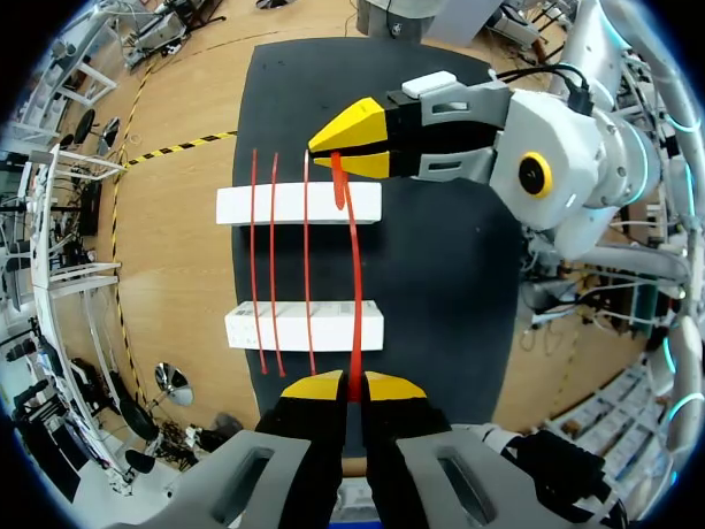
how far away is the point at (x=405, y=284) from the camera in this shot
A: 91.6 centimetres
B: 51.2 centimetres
B
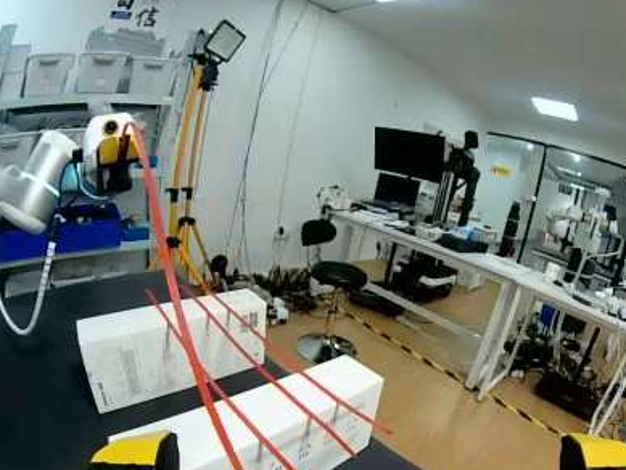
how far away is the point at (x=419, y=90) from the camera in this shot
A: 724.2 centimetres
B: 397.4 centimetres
B
